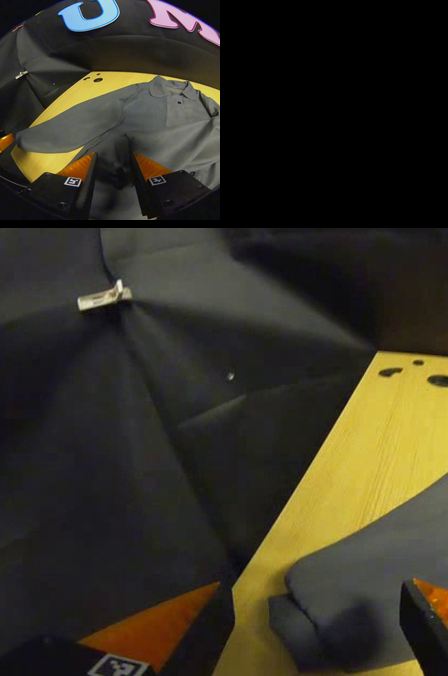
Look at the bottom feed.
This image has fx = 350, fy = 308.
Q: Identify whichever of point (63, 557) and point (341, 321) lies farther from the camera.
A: Point (341, 321)
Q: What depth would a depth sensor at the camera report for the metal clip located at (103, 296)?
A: Around 47 cm
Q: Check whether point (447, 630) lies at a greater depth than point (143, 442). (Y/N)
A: N
